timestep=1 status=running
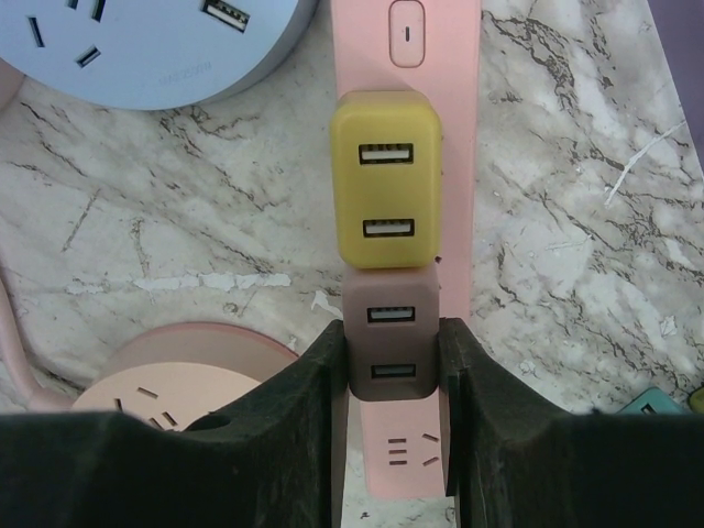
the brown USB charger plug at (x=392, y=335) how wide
Probably around 2.5 cm.
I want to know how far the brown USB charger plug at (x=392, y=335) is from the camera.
The brown USB charger plug at (x=392, y=335) sits about 12.8 cm away.
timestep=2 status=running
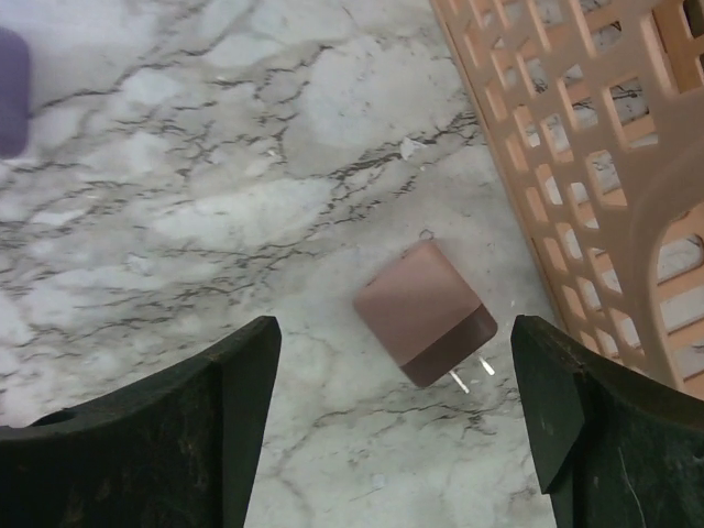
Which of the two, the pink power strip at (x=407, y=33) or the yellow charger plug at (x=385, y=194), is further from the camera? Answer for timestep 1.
The pink power strip.
